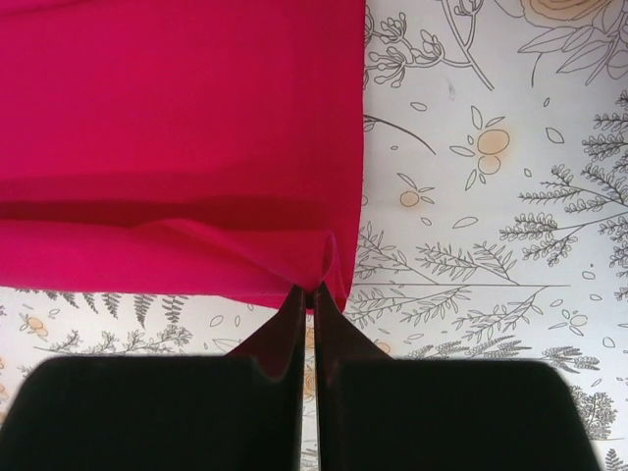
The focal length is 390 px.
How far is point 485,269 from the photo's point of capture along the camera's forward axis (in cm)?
19.3

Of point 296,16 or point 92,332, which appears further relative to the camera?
point 92,332

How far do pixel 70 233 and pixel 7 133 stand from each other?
2.13 inches

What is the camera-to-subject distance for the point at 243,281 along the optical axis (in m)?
0.174

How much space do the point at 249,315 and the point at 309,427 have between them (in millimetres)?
149

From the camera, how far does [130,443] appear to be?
1.18 inches

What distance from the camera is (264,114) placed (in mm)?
164

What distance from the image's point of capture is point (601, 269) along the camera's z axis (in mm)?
186

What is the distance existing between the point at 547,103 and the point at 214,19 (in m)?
0.136

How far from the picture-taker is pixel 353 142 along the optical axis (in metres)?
0.165

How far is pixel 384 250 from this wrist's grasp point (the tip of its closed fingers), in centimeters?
6.0

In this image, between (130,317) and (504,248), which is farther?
(130,317)

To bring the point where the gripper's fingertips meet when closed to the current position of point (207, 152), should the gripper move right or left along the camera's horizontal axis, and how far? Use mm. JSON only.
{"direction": "left", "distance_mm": 46}

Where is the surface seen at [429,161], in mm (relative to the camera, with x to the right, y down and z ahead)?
(51, -35, 169)

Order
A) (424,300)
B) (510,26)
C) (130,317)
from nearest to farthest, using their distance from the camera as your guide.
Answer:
(510,26), (424,300), (130,317)

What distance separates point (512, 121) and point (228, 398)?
16.5cm

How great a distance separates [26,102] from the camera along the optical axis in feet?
0.565

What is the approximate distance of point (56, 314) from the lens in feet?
0.810

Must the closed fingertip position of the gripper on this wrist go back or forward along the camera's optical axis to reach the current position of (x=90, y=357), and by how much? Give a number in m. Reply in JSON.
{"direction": "back", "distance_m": 0.115}

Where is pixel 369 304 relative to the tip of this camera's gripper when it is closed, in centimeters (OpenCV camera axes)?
(3.2, 1.7, 6.4)

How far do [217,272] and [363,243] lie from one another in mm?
72

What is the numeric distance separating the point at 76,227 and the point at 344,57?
145mm

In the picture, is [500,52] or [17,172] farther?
[17,172]

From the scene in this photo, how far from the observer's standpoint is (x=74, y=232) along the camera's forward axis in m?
0.179

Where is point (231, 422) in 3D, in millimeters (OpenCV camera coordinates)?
(-7, 15, 32)

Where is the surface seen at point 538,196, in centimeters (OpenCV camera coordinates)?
(10.0, -1.9, 17.1)

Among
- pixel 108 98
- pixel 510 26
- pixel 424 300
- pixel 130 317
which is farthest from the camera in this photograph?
pixel 130 317
